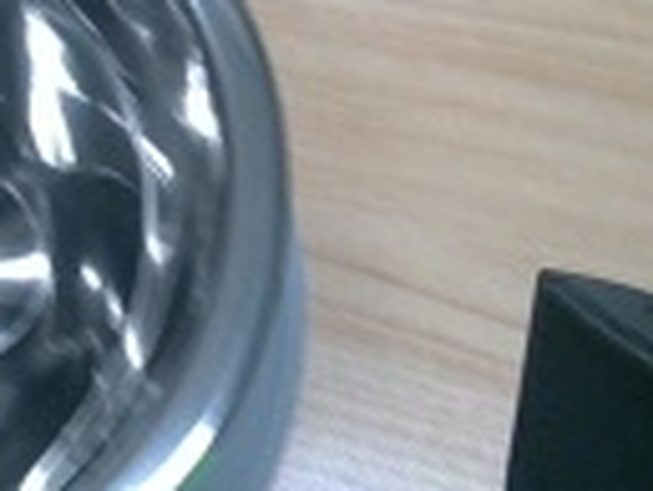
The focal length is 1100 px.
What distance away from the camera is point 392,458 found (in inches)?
6.94

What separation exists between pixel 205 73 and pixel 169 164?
0.042 ft

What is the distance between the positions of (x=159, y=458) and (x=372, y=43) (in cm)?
11.7

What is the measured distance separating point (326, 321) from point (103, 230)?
4.5cm

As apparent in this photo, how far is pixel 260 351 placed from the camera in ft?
0.410

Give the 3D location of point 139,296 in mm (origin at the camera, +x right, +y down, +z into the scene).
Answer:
(-24, 6, 140)

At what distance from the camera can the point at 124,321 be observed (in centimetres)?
14.2

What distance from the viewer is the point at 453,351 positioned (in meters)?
0.188

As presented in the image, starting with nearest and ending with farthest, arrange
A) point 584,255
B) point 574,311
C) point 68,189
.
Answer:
point 574,311
point 68,189
point 584,255

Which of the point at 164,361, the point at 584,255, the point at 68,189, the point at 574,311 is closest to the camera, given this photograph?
the point at 574,311

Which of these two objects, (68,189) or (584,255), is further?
(584,255)

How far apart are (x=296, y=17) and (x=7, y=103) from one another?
66mm

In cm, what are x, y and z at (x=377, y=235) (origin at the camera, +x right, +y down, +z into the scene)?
(0.8, -0.2, 19.4)

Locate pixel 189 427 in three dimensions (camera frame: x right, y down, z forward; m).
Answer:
(-0.015, 0.020, 0.119)

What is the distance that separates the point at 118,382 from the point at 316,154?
0.249 feet

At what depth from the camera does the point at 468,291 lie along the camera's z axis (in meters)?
0.194

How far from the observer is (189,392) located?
0.121 m

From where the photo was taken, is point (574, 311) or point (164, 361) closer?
point (574, 311)

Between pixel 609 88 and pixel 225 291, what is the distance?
0.388 ft

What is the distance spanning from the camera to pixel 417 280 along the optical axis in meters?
0.192

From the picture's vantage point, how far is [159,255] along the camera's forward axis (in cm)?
14.0

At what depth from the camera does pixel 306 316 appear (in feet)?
0.601

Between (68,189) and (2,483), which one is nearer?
(2,483)
